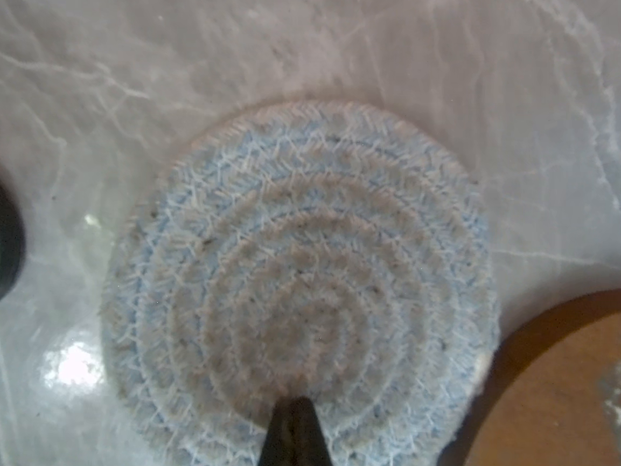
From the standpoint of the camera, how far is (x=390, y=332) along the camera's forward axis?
0.325 feet

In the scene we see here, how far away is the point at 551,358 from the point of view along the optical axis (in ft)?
0.329

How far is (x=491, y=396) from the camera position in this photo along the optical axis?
0.336 feet

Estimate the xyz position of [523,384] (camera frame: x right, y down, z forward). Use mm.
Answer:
(56, 37, 101)

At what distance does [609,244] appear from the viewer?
0.109m

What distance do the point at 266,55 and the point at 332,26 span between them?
1.8 centimetres

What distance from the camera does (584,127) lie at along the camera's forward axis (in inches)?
4.00

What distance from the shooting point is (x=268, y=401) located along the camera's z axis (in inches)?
3.90

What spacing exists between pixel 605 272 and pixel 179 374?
12.4 cm

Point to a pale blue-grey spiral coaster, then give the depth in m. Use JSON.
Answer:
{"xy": [297, 288], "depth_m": 0.095}

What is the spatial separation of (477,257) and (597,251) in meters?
0.039

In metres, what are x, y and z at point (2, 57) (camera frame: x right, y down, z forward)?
(-0.074, -0.039, 0.081)

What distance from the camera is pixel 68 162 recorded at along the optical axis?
8.7 centimetres

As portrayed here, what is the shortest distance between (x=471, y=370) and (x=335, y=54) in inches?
3.40

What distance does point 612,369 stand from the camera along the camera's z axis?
103 millimetres
